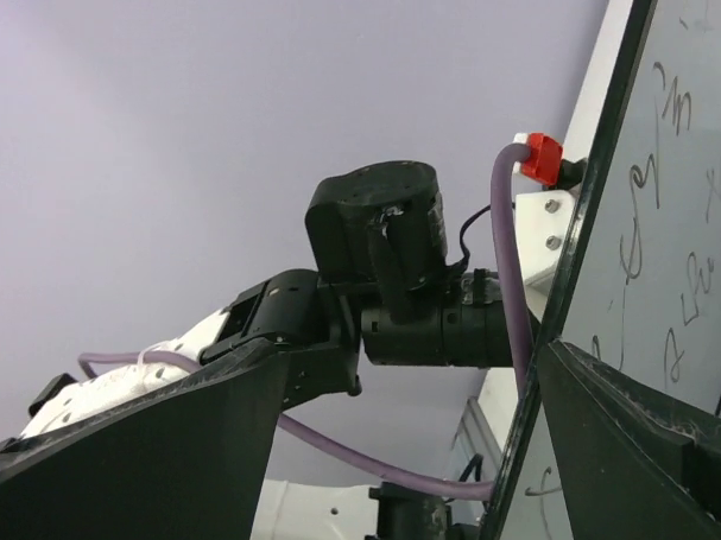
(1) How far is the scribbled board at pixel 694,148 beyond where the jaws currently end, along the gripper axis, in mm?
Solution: 88 mm.
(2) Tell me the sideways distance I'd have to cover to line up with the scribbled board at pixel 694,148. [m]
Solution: 0.110 m right.
